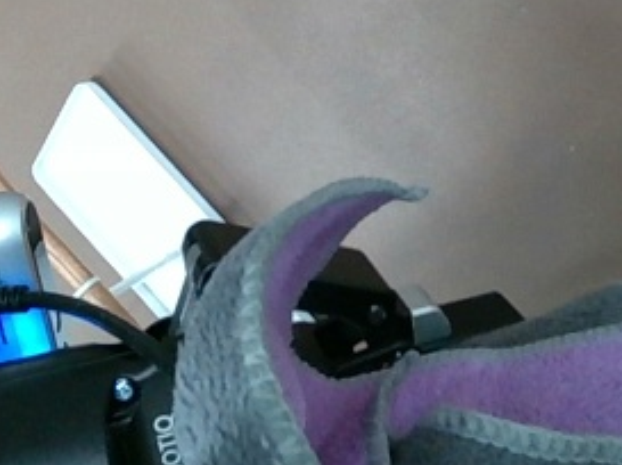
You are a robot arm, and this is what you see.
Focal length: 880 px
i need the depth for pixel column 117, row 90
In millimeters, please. About 595 mm from the camera.
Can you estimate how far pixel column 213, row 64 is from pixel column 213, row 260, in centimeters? Around 32.1 cm.
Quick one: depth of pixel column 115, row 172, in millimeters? Looks like 614 mm.
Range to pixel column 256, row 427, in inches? 5.1 in.
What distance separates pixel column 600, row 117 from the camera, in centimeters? That's 43.2 cm.
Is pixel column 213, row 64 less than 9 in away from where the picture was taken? No
